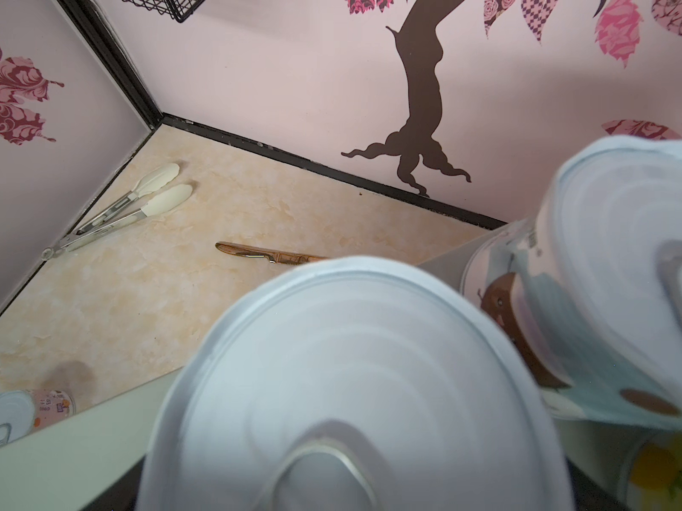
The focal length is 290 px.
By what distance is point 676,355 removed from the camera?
0.200 ft

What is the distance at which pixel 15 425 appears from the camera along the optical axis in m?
0.371

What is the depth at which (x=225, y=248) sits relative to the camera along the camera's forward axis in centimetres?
51.9

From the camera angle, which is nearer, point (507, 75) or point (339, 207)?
point (507, 75)

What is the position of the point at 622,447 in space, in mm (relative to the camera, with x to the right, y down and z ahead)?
(104, 66, 106)

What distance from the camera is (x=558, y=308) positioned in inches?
2.75

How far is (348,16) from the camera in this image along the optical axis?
369mm

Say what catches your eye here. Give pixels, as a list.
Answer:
- short can (351,375)

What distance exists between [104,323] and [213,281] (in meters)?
0.173

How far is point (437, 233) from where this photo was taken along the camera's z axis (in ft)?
1.744

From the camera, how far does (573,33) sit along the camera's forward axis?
302mm

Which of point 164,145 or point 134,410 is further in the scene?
point 164,145

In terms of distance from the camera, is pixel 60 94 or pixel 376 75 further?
pixel 60 94

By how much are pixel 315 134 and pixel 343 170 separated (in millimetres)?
89

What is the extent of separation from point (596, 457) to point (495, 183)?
0.485m

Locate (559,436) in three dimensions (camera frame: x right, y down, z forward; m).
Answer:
(0.082, 0.063, 0.108)

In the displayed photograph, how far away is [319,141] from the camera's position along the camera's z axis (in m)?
0.572

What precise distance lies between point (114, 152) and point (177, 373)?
71.4 cm
